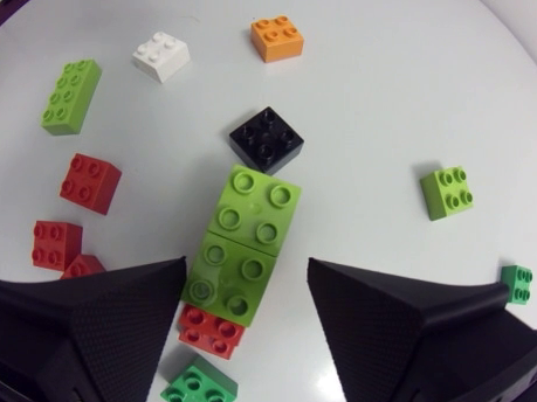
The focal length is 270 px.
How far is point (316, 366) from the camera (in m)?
0.13
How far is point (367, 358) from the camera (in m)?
0.07
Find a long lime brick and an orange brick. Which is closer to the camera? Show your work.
Long lime brick: pixel (256, 203), depth ≈ 10.9 cm
Orange brick: pixel (275, 35), depth ≈ 17.0 cm
Depths: 10.9 < 17.0
Answer: long lime brick
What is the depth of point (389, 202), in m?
0.16
